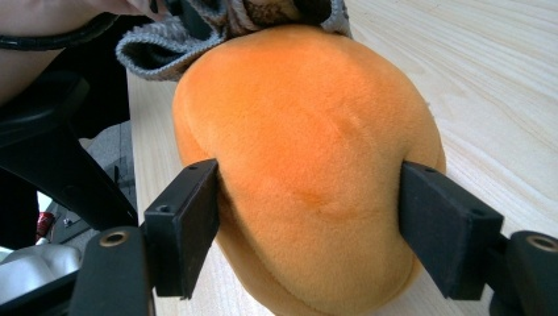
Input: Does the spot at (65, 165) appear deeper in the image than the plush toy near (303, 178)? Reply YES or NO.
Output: YES.
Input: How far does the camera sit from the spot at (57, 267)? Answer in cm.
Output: 29.7 centimetres, roughly.
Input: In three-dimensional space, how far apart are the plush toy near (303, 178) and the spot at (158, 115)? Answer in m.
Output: About 0.262 metres, straight-line.
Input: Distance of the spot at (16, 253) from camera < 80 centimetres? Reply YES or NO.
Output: YES.
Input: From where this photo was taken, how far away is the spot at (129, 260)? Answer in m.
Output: Roughly 0.056 metres from the viewpoint.
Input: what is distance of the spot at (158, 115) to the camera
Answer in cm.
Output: About 31.3 centimetres from the camera.
